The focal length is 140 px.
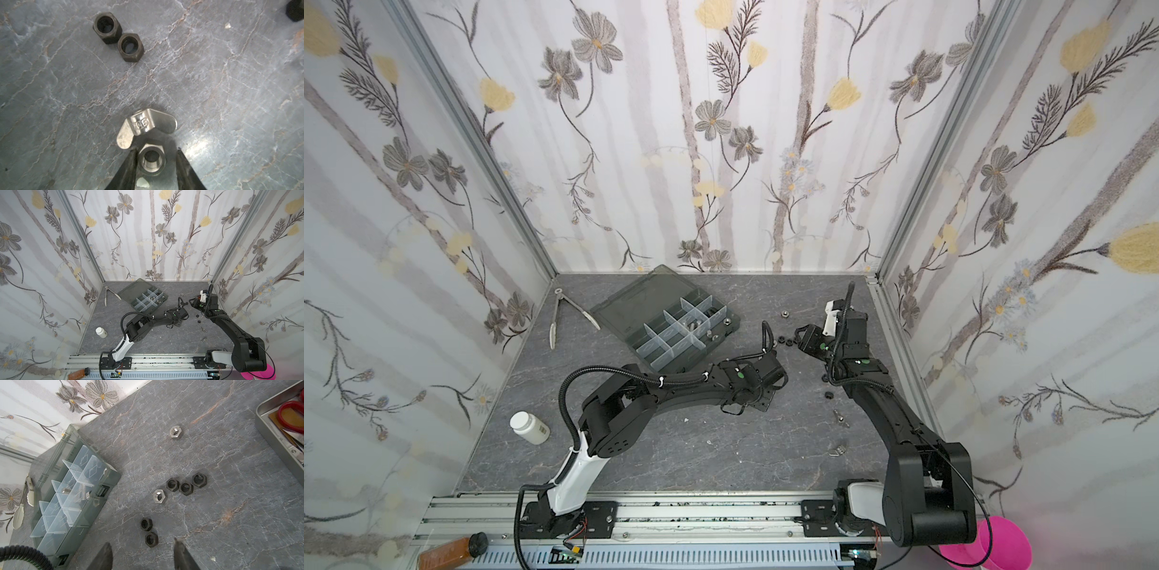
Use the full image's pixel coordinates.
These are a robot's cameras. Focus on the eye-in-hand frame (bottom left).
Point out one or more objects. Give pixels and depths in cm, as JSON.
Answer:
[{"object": "metal tray", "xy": [263, 420], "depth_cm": 19.3}]

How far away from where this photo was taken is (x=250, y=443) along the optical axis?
222mm

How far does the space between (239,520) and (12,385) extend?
0.668m

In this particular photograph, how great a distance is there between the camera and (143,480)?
305 millimetres

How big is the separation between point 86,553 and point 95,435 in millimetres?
322

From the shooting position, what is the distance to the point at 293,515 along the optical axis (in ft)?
0.595

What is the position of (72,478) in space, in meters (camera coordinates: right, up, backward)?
(-0.227, -0.009, -0.388)

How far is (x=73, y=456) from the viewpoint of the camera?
0.423 metres

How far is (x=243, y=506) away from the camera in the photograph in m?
0.208

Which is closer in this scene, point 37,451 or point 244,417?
point 244,417

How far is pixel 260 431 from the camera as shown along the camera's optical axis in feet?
0.712

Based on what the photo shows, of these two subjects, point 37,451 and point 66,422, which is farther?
point 37,451

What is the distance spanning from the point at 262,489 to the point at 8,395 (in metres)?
0.712

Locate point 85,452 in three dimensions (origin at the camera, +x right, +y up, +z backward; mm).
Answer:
(-185, 59, -379)

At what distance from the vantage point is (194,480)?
241mm

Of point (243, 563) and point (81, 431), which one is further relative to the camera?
point (81, 431)

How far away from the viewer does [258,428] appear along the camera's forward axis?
0.218 metres

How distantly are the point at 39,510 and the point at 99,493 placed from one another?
28.0 cm
